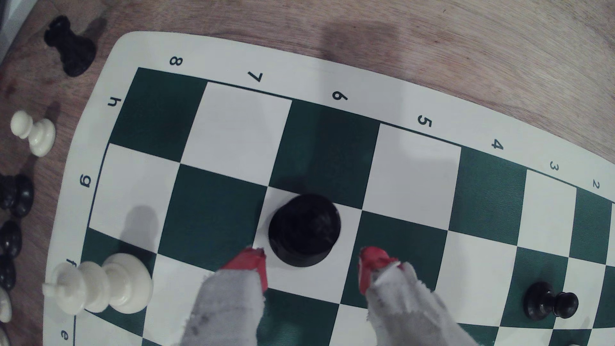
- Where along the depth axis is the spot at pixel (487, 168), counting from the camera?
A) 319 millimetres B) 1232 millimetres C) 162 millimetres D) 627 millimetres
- C) 162 millimetres
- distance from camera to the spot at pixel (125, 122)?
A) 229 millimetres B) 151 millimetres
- B) 151 millimetres
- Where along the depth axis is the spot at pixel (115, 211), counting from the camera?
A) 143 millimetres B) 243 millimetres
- A) 143 millimetres
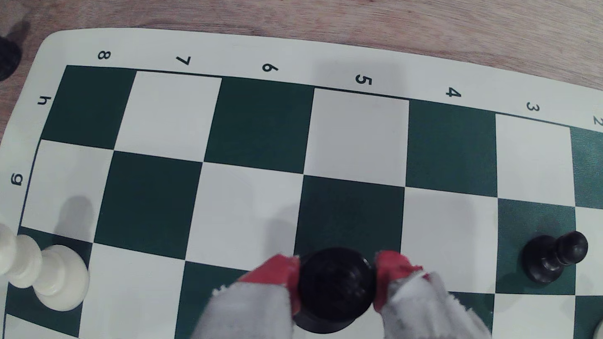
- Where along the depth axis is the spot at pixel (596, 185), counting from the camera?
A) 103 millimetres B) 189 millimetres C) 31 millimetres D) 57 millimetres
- B) 189 millimetres
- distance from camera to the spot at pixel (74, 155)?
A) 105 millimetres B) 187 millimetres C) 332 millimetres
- B) 187 millimetres
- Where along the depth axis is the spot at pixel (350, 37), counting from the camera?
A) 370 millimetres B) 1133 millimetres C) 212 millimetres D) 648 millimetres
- C) 212 millimetres
